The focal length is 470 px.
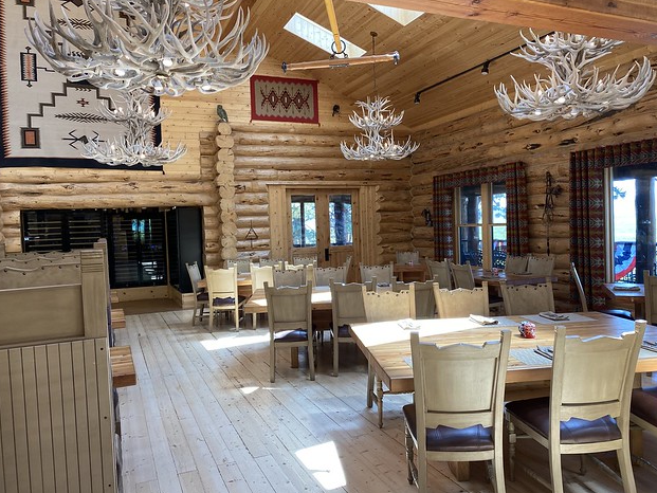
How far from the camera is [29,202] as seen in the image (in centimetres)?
854

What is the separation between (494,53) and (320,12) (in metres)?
2.95

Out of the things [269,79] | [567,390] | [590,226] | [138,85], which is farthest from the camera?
[269,79]

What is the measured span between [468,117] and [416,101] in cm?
118

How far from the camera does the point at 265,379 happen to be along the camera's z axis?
5062 mm

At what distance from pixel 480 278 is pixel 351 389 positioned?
3.10 meters

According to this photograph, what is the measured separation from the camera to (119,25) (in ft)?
8.64

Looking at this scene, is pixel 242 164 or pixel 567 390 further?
pixel 242 164

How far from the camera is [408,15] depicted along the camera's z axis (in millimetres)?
7080

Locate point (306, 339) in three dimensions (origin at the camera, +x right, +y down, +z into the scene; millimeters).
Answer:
(-237, 991, 5075)

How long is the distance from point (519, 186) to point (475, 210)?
5.29ft

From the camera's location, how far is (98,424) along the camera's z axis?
82.2 inches

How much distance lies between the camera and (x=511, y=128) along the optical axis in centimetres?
829

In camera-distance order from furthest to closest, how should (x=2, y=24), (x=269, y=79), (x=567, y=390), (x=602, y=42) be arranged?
1. (x=269, y=79)
2. (x=2, y=24)
3. (x=602, y=42)
4. (x=567, y=390)

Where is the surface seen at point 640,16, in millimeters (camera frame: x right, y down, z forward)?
(2014, -1485, 3043)

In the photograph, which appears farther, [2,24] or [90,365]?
[2,24]

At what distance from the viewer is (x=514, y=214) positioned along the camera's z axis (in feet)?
27.2

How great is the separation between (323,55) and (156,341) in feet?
20.3

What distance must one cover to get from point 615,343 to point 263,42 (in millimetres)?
2915

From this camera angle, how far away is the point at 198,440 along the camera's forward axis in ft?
12.1

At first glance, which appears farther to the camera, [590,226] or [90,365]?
[590,226]

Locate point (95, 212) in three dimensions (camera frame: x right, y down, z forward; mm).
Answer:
(-5167, -765, 10511)

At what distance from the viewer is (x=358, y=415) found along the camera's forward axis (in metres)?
4.04
